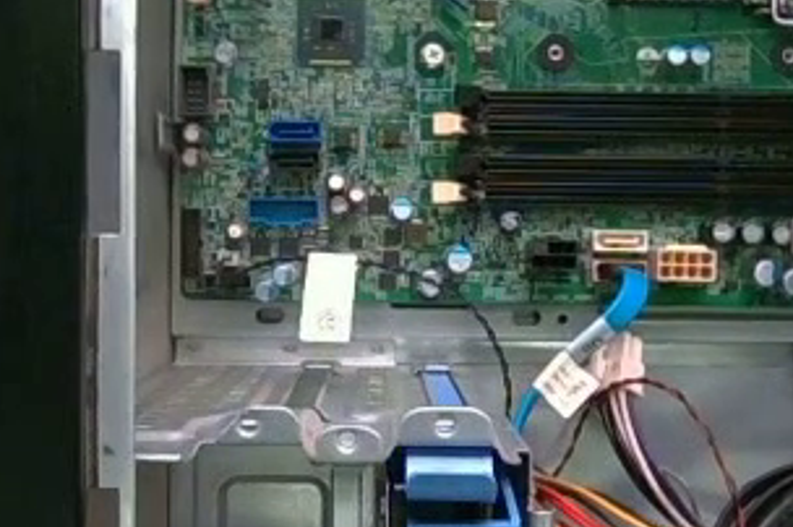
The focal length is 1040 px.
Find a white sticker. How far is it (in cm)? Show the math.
Position in the image: (332, 270)
Edges: (328, 254), (328, 343)
Size in pixels = 343 - 254 = 89 px
Physical size ≈ 2.4 cm
Depth = focal length × physical size / size in pixels = 1040 × 2.4 / 89 = 28.0 cm
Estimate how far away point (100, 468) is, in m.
0.180
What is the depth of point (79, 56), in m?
0.174
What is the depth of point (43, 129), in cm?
17.4
